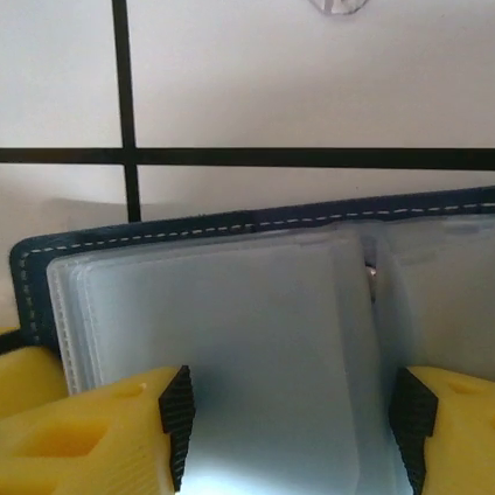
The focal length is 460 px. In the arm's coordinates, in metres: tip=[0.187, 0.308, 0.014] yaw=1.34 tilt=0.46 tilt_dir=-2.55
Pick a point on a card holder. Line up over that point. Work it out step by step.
Card holder: at (265, 320)
Where the gripper would land: (297, 389)
Offset right in the picture ≈ -0.005 m
Offset up in the picture ≈ 0.016 m
Picture right, in the arm's axes = (cos(yaw), sin(yaw)) = (cos(1.34), sin(1.34)) = (0.229, 0.973)
Picture up, in the arm's axes = (-sin(yaw), cos(yaw)) = (-0.973, 0.229)
Move = offset right · picture right + offset up · picture up = -0.005 · (0.229, 0.973) + 0.016 · (-0.973, 0.229) = (-0.017, -0.001) m
New position = tip + move = (0.187, 0.308) + (-0.017, -0.001) = (0.170, 0.307) m
Length of the move = √((-0.017)² + (-0.001)²) = 0.017 m
Lined up to begin with (within 0.02 m)? 0.017 < 0.02, so yes
